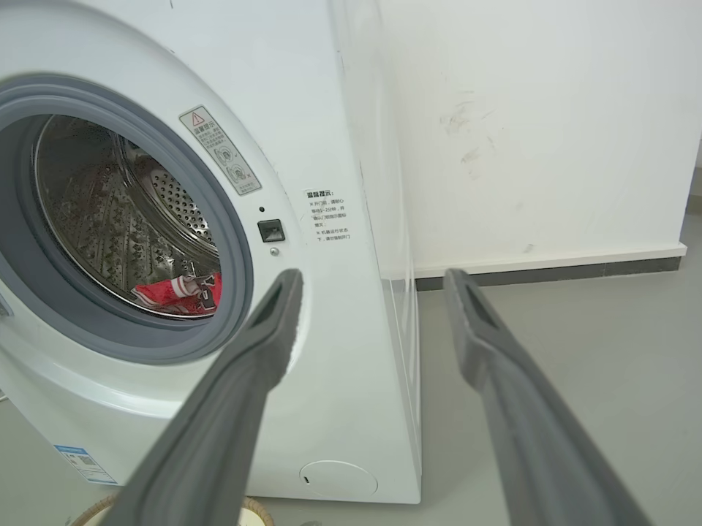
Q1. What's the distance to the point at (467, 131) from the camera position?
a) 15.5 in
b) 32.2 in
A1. b) 32.2 in

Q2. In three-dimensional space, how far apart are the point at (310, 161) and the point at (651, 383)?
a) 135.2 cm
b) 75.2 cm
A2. b) 75.2 cm

